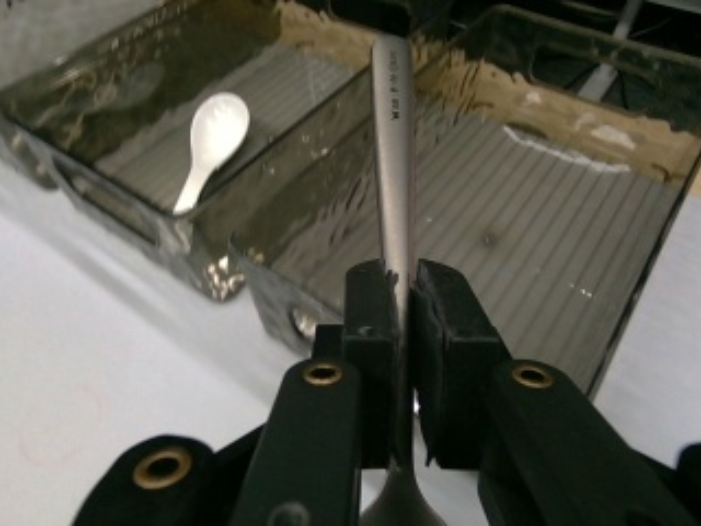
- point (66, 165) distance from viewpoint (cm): 26.1
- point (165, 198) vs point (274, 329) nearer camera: point (274, 329)
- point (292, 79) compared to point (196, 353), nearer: point (196, 353)
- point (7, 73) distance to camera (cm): 41.2
